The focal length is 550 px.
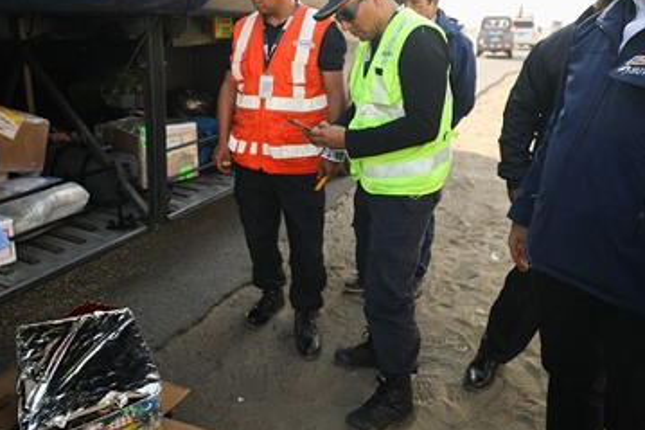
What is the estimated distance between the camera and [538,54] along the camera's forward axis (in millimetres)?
2421

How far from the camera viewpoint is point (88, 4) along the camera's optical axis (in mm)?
2272

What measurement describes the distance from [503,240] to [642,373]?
9.56 ft

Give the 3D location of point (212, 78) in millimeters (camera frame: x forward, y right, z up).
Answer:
(5008, -1046, 1303)

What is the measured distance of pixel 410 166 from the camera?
204cm

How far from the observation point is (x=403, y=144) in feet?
6.50

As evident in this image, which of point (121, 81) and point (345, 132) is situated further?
point (121, 81)

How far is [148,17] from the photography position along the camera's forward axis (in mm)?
2868

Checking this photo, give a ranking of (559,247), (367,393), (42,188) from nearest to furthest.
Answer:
(559,247), (367,393), (42,188)

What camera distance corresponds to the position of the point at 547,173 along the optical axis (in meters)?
1.64

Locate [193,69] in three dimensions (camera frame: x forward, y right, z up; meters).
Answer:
(5.07, -1.25, 1.41)

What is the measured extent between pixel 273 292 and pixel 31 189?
150 cm

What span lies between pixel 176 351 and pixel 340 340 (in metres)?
0.83

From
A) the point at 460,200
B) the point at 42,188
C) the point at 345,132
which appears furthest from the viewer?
the point at 460,200

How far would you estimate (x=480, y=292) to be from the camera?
353 cm

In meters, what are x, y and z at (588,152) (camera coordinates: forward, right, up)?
(1.47, 0.68, 0.17)

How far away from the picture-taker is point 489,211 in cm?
502

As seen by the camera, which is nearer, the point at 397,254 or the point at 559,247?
the point at 559,247

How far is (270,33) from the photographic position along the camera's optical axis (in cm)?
249

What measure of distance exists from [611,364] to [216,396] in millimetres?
1547

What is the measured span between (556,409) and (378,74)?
128 centimetres

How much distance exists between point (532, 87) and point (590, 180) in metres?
1.10

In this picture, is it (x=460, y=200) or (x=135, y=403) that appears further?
(x=460, y=200)
